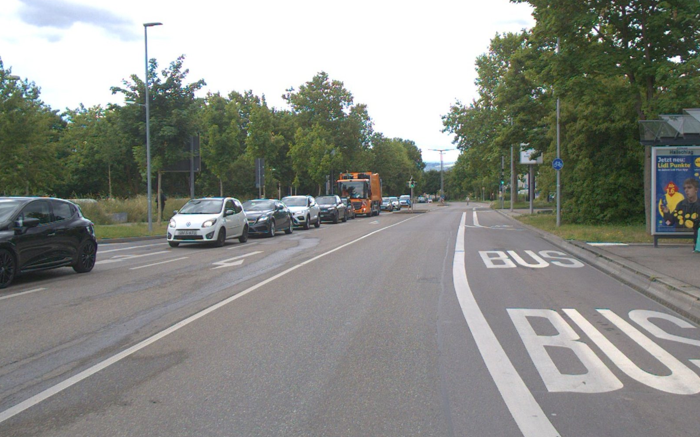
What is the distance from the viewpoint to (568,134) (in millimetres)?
25635

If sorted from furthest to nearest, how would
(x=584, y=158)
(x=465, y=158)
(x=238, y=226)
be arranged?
(x=465, y=158)
(x=584, y=158)
(x=238, y=226)

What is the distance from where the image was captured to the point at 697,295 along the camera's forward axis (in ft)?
30.7

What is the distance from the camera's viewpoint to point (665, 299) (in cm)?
993

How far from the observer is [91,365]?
20.6 ft

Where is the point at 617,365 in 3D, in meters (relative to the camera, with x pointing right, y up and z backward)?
(2.38, -1.25, -6.21)

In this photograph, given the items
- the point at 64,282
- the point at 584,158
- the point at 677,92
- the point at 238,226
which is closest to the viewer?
the point at 64,282

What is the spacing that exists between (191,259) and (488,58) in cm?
6147

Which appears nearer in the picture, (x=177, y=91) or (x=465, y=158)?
(x=177, y=91)

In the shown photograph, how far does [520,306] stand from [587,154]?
17.5 m

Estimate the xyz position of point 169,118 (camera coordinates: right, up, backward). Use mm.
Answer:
(-7788, 4150, -30921)

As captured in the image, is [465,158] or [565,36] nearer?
[565,36]

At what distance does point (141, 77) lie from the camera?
32064mm

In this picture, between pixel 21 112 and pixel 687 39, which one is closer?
pixel 687 39

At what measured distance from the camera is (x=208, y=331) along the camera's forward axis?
7.78 meters

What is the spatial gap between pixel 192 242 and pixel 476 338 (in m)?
14.8

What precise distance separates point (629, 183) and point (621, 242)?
26.0 ft

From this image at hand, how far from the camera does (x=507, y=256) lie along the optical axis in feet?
52.9

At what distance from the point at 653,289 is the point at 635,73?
11416mm

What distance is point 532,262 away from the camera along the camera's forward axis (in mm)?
14894

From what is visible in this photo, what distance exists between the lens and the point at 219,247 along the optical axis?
65.7 feet

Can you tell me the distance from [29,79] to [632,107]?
24.9m

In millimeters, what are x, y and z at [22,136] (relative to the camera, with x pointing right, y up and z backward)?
(-13884, 3329, -30652)
